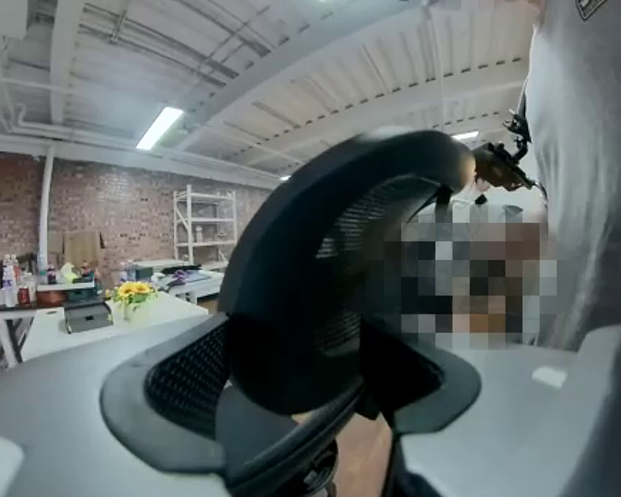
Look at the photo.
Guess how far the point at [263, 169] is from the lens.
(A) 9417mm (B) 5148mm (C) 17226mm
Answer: (B) 5148mm
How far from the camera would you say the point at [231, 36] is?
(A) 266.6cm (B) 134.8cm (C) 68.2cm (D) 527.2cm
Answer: (B) 134.8cm
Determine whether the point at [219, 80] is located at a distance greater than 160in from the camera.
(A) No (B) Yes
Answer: (A) No
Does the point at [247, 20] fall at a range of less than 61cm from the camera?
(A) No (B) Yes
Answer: (A) No
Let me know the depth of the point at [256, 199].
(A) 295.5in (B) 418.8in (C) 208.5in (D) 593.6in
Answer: (C) 208.5in
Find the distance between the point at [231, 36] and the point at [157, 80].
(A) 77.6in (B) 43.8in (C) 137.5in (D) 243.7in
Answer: (B) 43.8in
